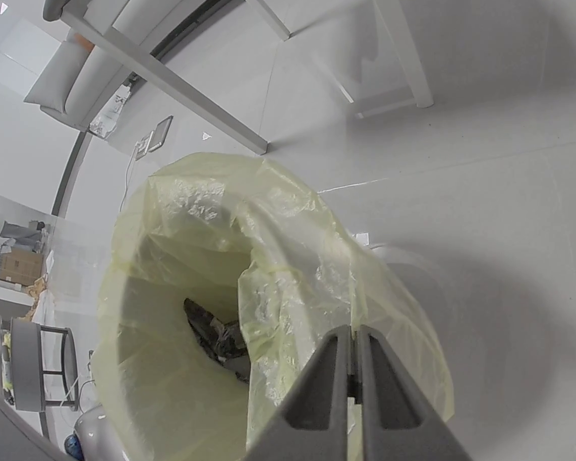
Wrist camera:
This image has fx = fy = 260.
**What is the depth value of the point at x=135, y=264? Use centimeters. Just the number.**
20.0

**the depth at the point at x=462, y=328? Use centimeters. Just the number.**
24.6

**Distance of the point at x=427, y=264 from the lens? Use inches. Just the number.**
11.3

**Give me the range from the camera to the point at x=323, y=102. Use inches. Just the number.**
18.1

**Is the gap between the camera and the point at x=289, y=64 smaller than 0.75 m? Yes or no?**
Yes

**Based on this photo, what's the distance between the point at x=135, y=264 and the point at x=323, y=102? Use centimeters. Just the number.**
41.6

